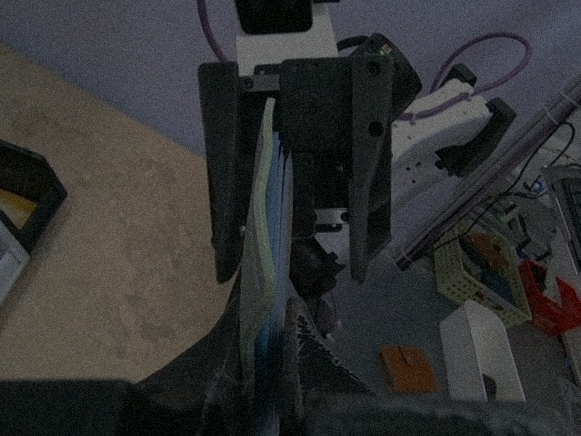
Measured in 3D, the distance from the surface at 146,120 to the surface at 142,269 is 38.3 centimeters.
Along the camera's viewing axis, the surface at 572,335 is 288.6 centimeters out.
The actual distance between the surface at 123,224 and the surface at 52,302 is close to 17.0 centimeters.
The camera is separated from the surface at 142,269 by 62.9 centimeters.
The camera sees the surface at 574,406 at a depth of 243.0 centimeters.
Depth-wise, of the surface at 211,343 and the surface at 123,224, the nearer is the surface at 211,343.
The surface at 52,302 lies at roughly 52.9 centimeters from the camera.
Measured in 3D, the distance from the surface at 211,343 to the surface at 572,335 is 347.8 centimeters.
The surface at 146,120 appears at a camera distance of 89.0 centimeters.
